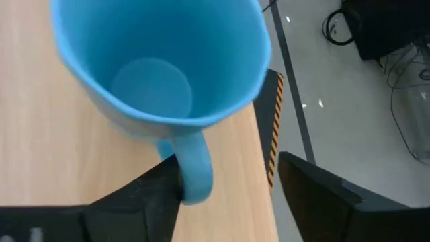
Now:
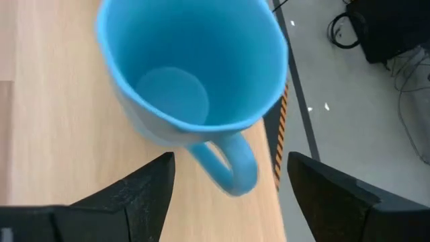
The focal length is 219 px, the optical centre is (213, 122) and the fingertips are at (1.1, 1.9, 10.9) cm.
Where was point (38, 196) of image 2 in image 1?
[17, 198]
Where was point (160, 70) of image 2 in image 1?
[138, 62]
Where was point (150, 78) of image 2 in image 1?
[127, 72]
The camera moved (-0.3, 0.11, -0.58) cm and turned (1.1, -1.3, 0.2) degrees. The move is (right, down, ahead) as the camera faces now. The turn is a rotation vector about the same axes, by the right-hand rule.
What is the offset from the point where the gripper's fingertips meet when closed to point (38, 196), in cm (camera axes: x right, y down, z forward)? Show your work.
In image 1: (17, 198)
Lens distortion: small
With the camera's turn undone = (17, 198) rotated by (-1.1, 1.3, -0.2) degrees = (25, 202)
Disparity in x = 25 - 38 = -13 px
Pixels from centre = 25 - 213 = -188 px
Depth = (focal length * move right - pixels from centre * move ahead) / disparity = (219 * (-0.3) - (-188) * (-0.58)) / (-13) = (-65.7 - 109.04) / (-13) = -174.74 / (-13) = 13.4 cm
Right of the camera: about -10.9 cm
Down from the camera: about 4.7 cm
From the fingertips = (right, down, depth) - fingertips = (-10.9, 4.7, 13.4) - (1.1, 1.9, 10.9) = (-12.0, 2.8, 2.5) cm
Is that point where the fingertips would close? no
